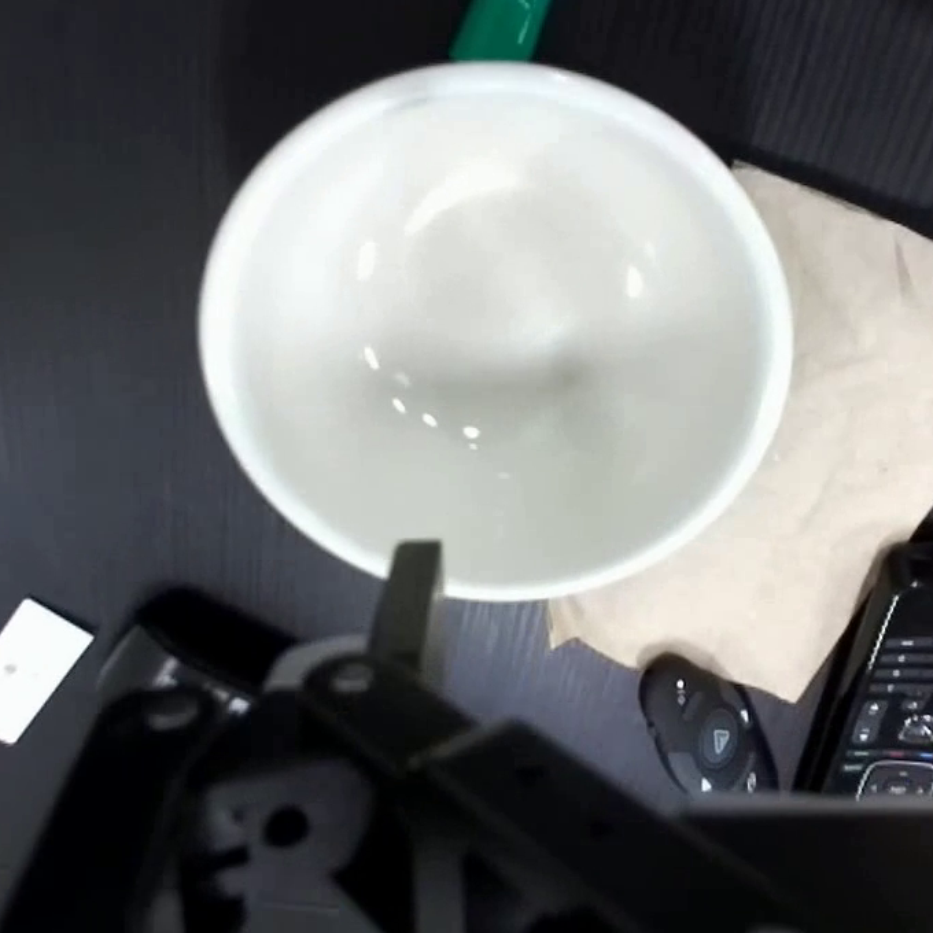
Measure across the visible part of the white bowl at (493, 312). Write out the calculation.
Actual span ≈ 12.5 cm
Edge pixels: (212, 252), (781, 408)
Span in the image = √((781 - 212)² + (408 - 252)²) = 590 px
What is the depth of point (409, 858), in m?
0.099
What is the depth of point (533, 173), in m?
0.259
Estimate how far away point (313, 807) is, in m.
0.115
